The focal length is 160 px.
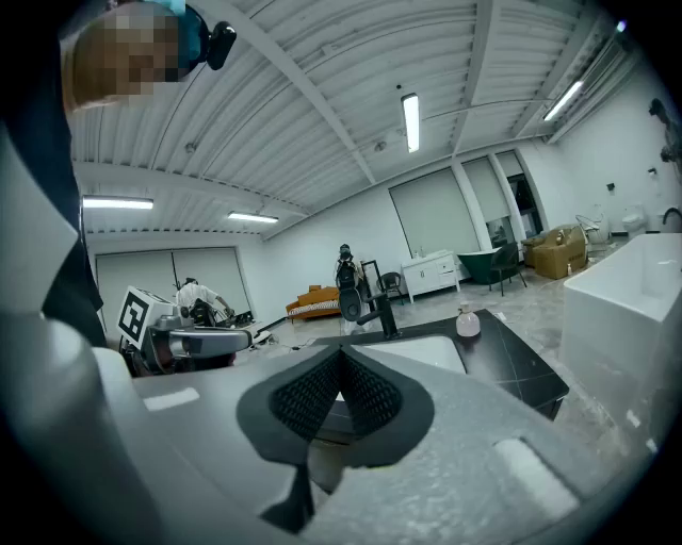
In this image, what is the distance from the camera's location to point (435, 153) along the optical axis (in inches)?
103.09

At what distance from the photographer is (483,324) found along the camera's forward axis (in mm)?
428

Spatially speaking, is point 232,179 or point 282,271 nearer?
point 232,179

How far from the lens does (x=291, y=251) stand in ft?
14.831

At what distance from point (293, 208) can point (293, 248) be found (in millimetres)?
1305

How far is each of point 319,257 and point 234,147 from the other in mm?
3057

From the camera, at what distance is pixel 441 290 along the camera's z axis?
3011 mm

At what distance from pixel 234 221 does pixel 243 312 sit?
92.14 inches

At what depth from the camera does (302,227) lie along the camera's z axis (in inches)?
169.21

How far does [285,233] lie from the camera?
4545mm

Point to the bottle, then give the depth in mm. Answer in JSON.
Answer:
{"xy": [467, 320], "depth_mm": 418}

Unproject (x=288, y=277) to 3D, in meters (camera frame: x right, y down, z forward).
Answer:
(-1.600, 0.269, 4.666)

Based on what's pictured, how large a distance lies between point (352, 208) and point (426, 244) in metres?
1.906

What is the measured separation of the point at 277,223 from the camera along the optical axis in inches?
171.82

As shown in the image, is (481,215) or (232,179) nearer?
(232,179)

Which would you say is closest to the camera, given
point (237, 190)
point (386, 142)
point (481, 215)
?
point (386, 142)

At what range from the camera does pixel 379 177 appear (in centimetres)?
314.3

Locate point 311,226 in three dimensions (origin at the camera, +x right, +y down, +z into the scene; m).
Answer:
(-0.806, -1.129, 4.187)
